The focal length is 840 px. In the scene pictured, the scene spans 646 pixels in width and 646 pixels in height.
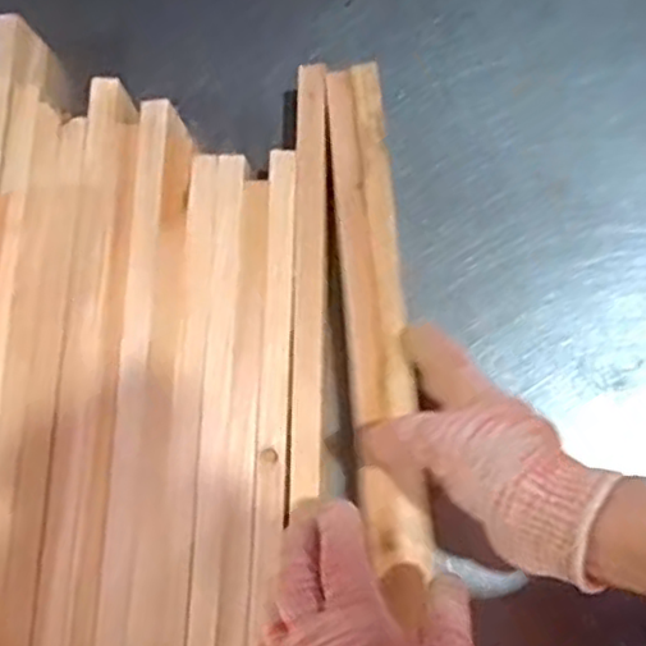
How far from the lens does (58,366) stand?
21.99 inches

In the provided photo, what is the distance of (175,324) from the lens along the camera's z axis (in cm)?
55.8

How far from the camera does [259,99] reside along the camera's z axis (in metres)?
0.655

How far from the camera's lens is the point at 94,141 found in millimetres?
597

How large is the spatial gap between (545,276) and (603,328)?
0.184ft

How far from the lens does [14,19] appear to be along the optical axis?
63.4 cm

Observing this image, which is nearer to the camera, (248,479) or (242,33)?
(248,479)

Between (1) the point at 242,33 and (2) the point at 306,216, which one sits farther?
(1) the point at 242,33

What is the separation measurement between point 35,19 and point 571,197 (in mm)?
438

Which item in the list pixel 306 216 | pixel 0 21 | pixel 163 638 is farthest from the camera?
pixel 0 21

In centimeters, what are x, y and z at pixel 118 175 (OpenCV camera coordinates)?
(-13.9, -10.0, 59.0)

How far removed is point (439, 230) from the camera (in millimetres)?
622

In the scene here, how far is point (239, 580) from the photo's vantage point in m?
0.520

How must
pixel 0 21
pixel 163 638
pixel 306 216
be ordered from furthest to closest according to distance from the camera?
pixel 0 21
pixel 306 216
pixel 163 638

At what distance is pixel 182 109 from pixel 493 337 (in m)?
0.294

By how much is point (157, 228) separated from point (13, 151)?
0.386 ft

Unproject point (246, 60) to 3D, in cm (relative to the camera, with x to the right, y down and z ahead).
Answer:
(-5.8, -20.3, 66.7)

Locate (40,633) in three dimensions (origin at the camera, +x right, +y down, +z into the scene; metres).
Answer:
(-0.173, 0.191, 0.521)

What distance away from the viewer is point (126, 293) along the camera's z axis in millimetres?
567

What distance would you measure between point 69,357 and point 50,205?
10.7cm

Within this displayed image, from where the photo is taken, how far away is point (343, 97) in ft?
1.925

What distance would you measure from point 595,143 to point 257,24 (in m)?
0.279
